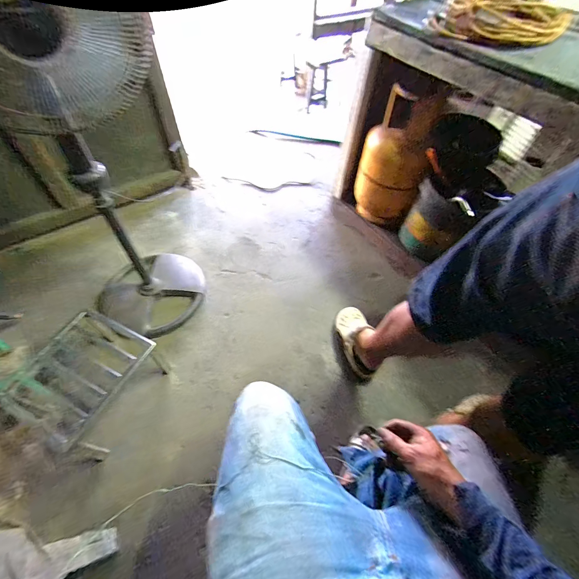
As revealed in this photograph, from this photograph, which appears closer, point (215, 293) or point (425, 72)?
point (425, 72)

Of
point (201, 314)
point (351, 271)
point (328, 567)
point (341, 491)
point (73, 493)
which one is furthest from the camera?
point (351, 271)

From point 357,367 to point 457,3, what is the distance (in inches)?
49.21

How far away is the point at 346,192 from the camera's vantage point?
150.6cm

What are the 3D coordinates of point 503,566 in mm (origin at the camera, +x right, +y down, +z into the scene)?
(243, 314, 353)

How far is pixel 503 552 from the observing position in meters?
0.359

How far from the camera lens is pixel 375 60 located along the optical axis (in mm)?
1085

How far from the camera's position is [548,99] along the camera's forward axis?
0.705 meters

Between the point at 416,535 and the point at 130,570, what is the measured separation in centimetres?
80.3

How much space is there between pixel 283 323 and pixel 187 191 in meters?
0.978

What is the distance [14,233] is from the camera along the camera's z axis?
142.5 cm

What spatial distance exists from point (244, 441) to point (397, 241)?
1.168 meters

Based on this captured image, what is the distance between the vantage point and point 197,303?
127.1 cm

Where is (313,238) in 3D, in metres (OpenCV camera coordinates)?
(0.121, -0.261, 1.537)

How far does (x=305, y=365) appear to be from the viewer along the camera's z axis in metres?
1.140

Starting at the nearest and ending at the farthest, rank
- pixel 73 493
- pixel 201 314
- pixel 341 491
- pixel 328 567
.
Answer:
pixel 328 567
pixel 341 491
pixel 73 493
pixel 201 314

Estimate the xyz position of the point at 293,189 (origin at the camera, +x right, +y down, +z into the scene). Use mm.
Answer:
(22, -588, 1777)

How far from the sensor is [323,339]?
47.51 inches

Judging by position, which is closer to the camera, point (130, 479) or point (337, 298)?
point (130, 479)

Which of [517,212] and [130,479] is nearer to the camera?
[517,212]

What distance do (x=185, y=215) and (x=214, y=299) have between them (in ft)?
1.895

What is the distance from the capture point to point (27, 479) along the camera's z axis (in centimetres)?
93.3

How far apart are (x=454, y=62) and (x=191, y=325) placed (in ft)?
4.158
